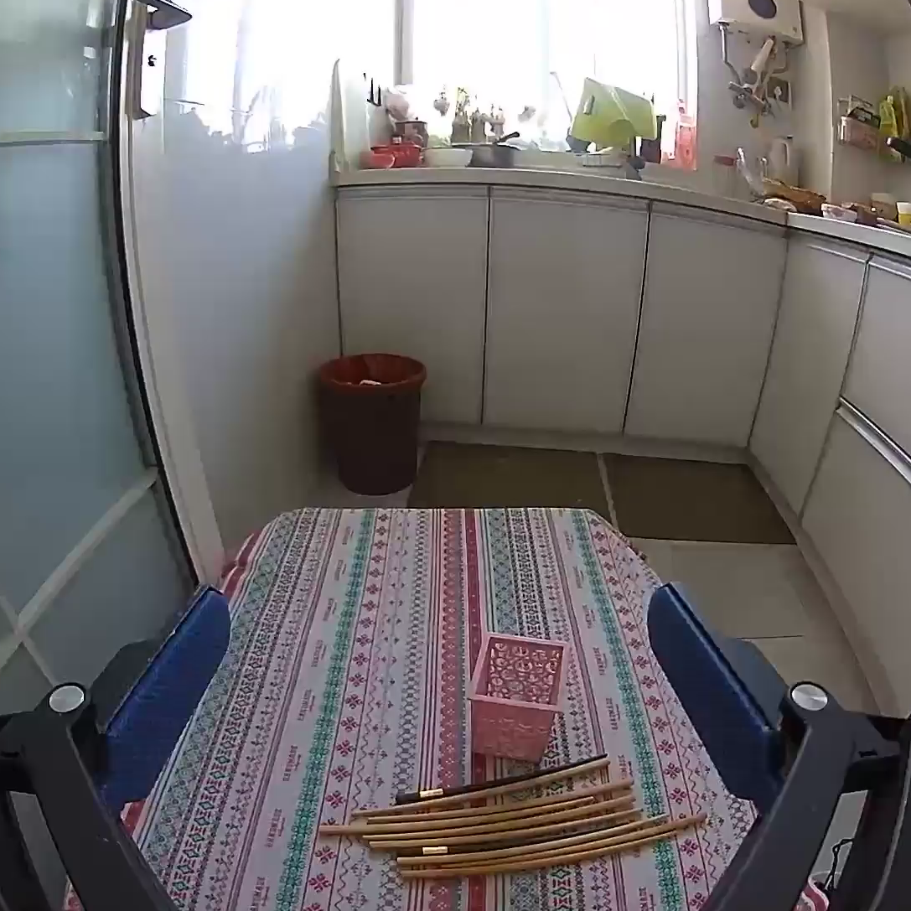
The side of the image the pink basket located at (518,673) must move toward to reach the red waste bin located at (369,393) is the left.
The answer for where the pink basket located at (518,673) is vertically in the image relative to the red waste bin located at (369,393) is down.
toward the red waste bin located at (369,393), the camera-relative depth direction for the pink basket located at (518,673): farther
